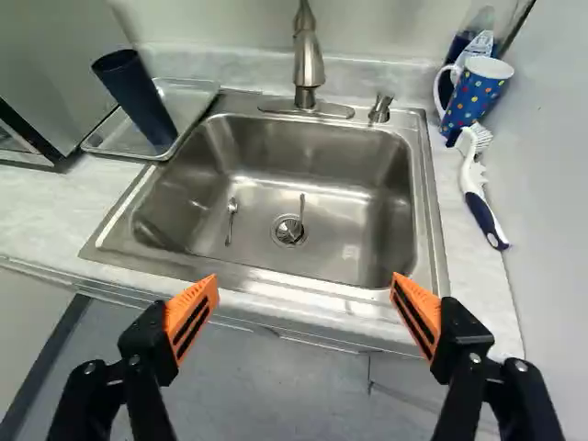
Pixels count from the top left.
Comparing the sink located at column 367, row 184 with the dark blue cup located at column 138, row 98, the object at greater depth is the sink.
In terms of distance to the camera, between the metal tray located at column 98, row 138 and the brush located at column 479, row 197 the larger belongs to the metal tray.
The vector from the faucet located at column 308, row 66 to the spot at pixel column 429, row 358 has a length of 38 centimetres.
